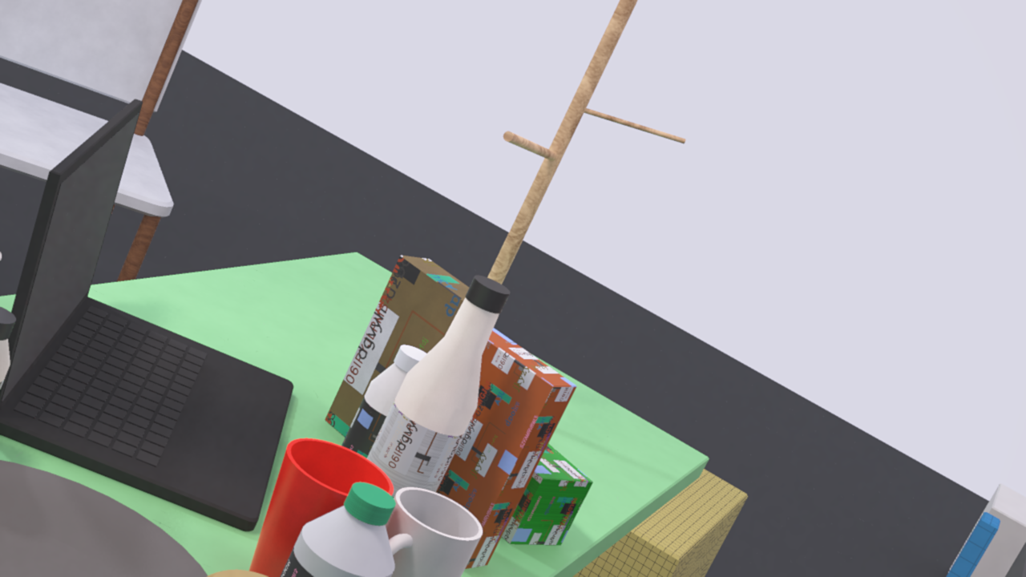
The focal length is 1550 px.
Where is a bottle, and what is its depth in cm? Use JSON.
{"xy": [439, 396], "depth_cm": 117.1}
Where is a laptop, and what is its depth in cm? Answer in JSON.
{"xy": [129, 365], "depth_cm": 130.5}
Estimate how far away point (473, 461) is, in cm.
125.3
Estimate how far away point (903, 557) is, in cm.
428.3
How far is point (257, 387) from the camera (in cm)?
138.7
